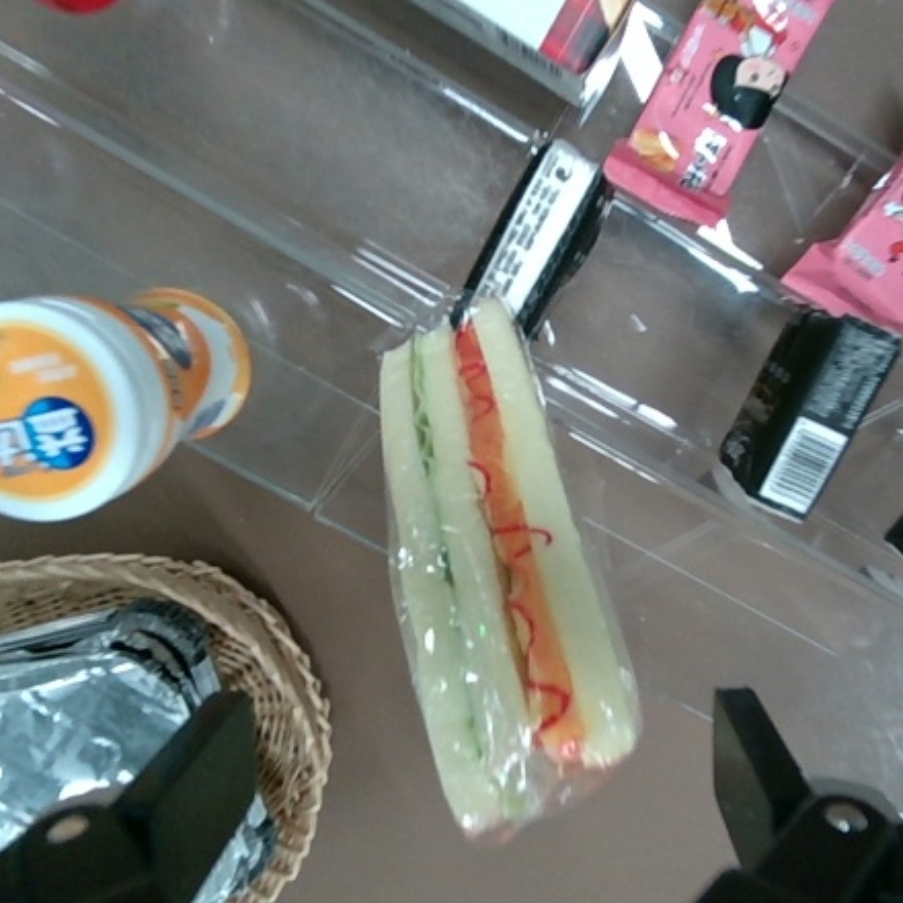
1. how long is the sandwich near <497, 579>
Answer in centimeters. No need to be exact. Return JSON.
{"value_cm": 15}
2. need width of the sandwich near <497, 579>
Answer in centimeters. No need to be exact. Return JSON.
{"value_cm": 5}
3. Range to the sandwich near <497, 579> (centimeters)? No need to be exact. Return JSON.
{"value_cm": 21}
